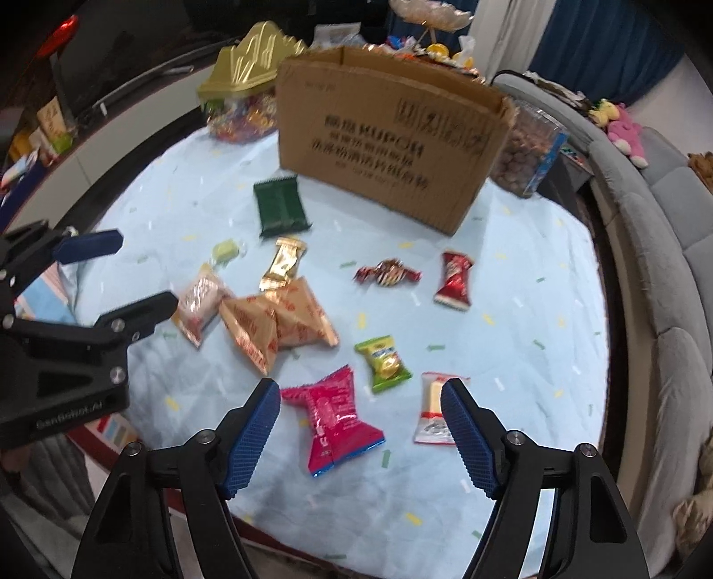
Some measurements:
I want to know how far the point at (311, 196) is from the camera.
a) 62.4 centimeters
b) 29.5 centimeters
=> b)
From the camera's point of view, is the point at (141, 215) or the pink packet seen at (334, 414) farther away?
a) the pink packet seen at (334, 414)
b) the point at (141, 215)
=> b)
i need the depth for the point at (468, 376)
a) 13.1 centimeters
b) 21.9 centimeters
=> b)
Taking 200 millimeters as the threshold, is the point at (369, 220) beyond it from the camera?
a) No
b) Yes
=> b)
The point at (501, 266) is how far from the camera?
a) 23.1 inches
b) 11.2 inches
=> b)
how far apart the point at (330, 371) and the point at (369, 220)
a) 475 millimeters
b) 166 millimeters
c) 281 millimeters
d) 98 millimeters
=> b)
